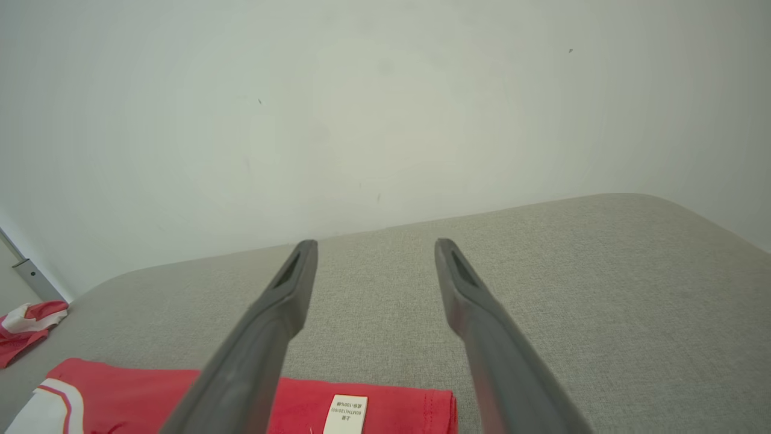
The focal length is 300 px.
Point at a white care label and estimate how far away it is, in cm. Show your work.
Pixel: (349, 405)
Edge pixels: (328, 413), (364, 416)
Span in pixels = sqrt((364 - 328)^2 + (416 - 413)^2) = 36 px
Physical span: about 2.5 cm
Depth = focal length * physical span / span in pixels = 300 * 2.5 / 36 = 20.8 cm
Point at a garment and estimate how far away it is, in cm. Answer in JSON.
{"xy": [94, 396], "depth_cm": 23.9}
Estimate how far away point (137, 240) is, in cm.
75.9
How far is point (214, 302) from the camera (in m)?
0.371
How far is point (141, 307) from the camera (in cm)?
40.9
